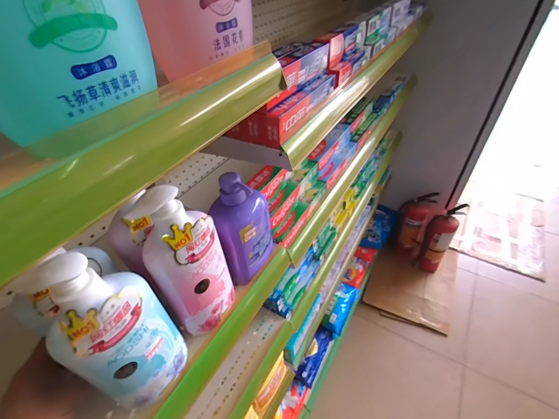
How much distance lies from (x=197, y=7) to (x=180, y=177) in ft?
1.809

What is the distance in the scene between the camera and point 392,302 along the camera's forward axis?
1.628 metres

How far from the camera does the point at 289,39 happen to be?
956mm

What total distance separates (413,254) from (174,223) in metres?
1.737

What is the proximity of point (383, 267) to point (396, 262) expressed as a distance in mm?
97

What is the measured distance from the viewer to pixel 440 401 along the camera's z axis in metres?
1.322

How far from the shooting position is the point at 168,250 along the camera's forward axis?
301 mm

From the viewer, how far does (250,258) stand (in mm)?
442

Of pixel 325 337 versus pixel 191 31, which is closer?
pixel 191 31

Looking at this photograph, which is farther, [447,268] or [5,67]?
[447,268]

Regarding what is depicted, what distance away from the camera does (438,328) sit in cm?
152.2

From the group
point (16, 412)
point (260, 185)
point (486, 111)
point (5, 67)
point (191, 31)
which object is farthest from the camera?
point (486, 111)

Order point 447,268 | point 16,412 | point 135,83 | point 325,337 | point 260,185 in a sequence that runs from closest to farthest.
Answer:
point 135,83
point 16,412
point 260,185
point 325,337
point 447,268

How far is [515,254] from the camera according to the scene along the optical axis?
69.22 inches

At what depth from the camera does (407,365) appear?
1.429 meters

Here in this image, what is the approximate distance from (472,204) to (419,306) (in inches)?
40.80

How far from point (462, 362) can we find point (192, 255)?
1.618 m

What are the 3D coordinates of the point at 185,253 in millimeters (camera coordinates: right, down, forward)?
(-102, 47, 309)

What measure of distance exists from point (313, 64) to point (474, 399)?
1621 millimetres

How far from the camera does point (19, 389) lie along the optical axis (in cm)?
28.9

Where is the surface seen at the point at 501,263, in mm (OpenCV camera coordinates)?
(1363, 333, 1743)

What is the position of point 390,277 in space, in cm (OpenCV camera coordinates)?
(66.5, 40.7, 170.6)

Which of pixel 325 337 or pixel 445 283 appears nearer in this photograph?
pixel 325 337
